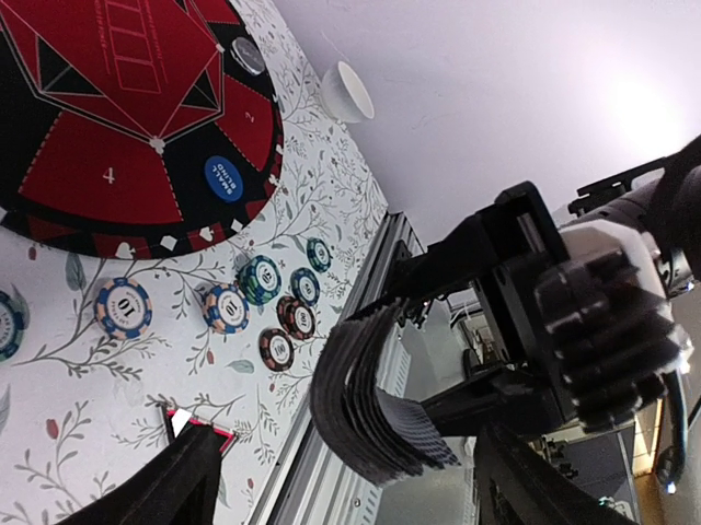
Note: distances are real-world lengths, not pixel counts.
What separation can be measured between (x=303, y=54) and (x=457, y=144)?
355 mm

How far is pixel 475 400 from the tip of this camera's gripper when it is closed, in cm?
6.8

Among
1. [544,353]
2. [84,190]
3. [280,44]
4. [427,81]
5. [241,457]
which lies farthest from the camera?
[427,81]

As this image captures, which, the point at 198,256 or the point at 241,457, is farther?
the point at 198,256

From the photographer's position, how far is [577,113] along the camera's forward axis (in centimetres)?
61.3

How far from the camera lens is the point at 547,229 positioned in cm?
13.0

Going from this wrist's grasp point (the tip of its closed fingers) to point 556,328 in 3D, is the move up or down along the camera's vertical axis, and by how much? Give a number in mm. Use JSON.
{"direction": "up", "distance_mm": 39}

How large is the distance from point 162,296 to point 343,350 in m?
0.192

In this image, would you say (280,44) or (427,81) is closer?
(280,44)

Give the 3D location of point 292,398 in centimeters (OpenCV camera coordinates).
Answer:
(-5.0, 13.0, 32.4)

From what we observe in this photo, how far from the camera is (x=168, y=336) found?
23.6 cm

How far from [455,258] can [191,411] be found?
205 mm

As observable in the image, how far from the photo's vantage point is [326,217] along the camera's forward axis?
19.81 inches

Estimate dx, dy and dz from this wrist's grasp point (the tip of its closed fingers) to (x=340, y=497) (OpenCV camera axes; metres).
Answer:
(-0.008, 0.189, 0.229)

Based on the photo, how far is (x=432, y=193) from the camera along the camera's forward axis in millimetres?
785

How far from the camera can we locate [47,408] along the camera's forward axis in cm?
14.5

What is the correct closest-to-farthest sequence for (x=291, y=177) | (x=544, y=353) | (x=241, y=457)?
(x=544, y=353) < (x=241, y=457) < (x=291, y=177)

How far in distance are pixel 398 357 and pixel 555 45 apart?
0.645 metres

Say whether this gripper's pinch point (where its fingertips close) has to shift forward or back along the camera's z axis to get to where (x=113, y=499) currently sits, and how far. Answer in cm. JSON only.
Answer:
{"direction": "back", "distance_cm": 4.1}

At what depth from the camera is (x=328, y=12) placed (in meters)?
0.647

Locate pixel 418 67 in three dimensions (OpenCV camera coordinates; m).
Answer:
(0.141, -0.374, 0.662)

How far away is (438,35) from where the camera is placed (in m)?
0.618

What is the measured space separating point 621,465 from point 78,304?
3.578m

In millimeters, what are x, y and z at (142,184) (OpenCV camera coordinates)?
(-156, -56, 252)

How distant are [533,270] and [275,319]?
258 millimetres

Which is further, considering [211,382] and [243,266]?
[243,266]

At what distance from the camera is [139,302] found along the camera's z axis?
0.705 ft
